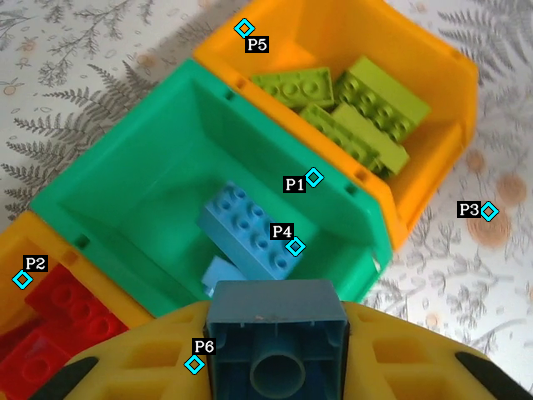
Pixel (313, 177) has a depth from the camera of 0.187 metres.
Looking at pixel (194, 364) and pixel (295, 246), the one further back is pixel (295, 246).
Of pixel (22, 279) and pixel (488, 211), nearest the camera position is pixel (22, 279).
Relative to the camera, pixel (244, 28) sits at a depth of 0.199 metres.
